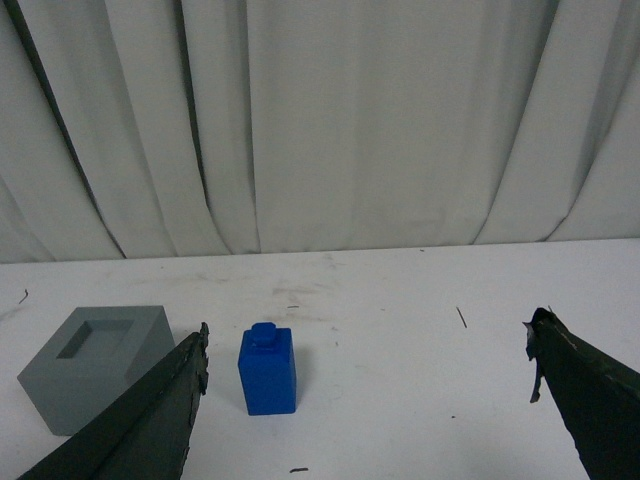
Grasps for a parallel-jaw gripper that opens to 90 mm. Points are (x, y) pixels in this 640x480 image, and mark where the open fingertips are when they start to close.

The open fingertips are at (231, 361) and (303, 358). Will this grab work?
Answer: Yes

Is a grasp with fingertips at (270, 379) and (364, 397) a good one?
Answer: No

